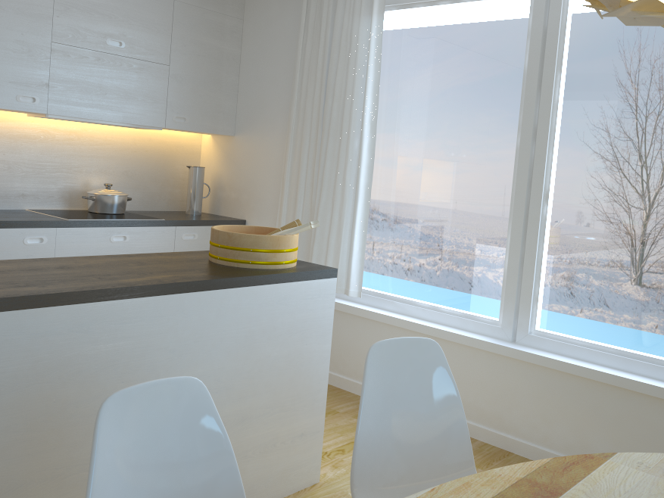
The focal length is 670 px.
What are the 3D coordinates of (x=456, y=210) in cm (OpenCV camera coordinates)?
(71, -22, 379)

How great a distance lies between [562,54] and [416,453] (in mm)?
2259

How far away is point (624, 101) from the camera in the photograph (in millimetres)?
3146

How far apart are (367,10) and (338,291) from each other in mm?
1716

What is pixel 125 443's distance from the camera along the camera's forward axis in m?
1.39

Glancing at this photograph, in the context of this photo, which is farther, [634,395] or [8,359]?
[634,395]

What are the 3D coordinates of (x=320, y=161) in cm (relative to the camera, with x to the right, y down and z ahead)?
(-7, -55, 420)

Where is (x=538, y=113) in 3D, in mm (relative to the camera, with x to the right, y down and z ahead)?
(1082, -711, 3454)

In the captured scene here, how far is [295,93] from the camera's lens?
4.37m

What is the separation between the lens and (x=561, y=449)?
334 cm

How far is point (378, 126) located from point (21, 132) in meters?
2.23

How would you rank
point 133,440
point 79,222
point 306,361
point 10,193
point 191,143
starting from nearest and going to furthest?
1. point 133,440
2. point 306,361
3. point 79,222
4. point 10,193
5. point 191,143

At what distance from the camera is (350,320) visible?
4.23 metres

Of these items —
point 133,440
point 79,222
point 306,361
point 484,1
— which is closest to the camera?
point 133,440

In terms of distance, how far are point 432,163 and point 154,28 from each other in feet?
6.63

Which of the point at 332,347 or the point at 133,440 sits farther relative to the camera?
the point at 332,347

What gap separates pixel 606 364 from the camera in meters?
3.23

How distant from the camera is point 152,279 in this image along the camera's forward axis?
231cm

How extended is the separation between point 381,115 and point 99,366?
2.54m

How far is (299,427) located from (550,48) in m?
2.22

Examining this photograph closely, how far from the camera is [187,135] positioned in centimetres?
507

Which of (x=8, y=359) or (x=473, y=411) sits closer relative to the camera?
(x=8, y=359)

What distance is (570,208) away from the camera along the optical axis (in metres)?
3.35
